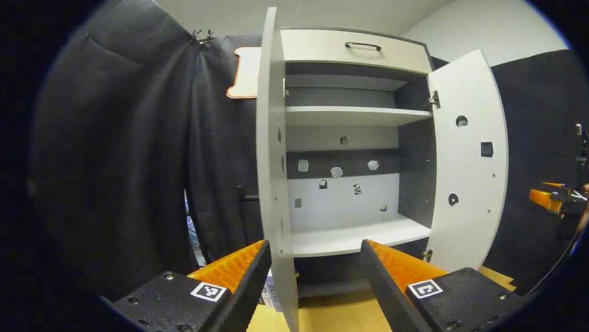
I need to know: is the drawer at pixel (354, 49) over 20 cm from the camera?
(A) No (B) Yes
(B)
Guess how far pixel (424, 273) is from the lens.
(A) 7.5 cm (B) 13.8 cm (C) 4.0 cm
(A)
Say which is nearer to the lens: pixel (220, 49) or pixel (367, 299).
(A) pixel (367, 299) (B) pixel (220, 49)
(A)
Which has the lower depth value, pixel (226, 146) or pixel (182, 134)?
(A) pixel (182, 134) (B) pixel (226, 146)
(A)
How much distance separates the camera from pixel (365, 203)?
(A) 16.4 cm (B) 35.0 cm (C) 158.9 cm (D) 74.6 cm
(D)
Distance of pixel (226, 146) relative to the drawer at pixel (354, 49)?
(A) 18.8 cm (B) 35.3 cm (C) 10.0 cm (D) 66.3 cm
(D)
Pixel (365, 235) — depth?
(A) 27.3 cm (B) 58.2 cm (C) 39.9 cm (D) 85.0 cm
(B)
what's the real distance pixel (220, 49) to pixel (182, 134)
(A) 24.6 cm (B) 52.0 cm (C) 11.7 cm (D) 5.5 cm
(B)
